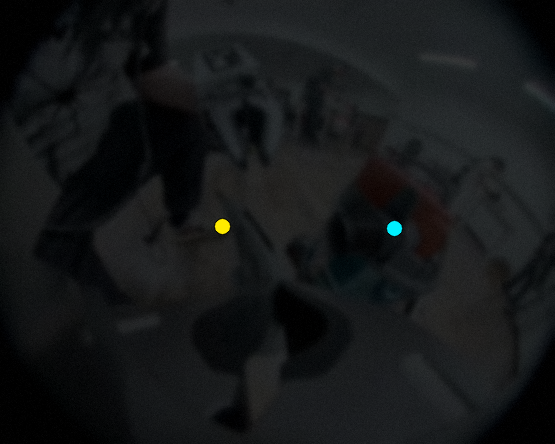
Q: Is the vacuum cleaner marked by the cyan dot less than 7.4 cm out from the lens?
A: no
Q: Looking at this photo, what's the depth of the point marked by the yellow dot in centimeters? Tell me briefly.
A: Estimated at 53.5 cm.
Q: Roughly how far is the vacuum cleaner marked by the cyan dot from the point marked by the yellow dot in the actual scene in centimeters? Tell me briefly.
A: The distance is about 55.9 cm.
